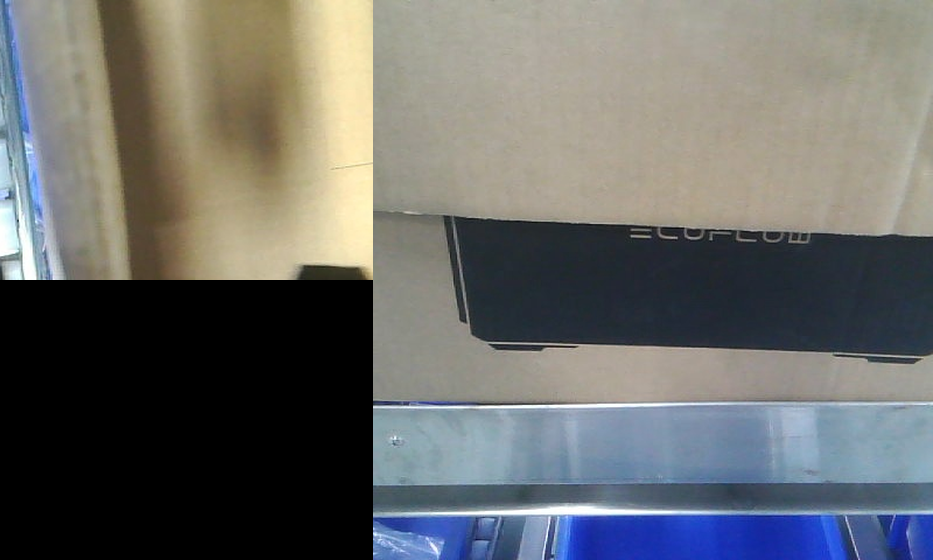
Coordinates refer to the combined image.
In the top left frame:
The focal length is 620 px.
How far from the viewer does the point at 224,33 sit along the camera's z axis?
1.058 feet

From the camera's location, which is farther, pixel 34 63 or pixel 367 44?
pixel 367 44

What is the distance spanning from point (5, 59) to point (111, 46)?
3.27 inches

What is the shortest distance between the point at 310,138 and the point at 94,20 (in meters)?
0.265

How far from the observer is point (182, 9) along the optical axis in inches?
12.51

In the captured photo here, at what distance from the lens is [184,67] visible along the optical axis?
31.5 centimetres

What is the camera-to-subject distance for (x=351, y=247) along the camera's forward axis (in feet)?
1.088

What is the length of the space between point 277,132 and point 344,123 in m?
0.038

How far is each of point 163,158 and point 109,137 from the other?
0.231m

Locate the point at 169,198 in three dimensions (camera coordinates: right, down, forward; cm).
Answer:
(-0.9, 3.0, 31.2)

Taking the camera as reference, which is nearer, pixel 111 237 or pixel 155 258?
pixel 111 237

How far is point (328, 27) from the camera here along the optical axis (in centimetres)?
33.7

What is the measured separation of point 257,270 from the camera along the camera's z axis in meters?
0.319

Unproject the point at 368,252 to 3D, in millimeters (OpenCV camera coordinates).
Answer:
(96, 60, 333)

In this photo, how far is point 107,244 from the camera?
81 millimetres

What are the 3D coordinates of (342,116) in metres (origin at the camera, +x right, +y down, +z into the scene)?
(0.082, -0.012, 0.337)

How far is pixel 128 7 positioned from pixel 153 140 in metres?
0.067

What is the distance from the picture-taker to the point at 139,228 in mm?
308

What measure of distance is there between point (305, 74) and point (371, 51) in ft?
0.126

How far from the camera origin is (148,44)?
0.313 meters

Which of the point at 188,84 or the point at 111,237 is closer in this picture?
the point at 111,237
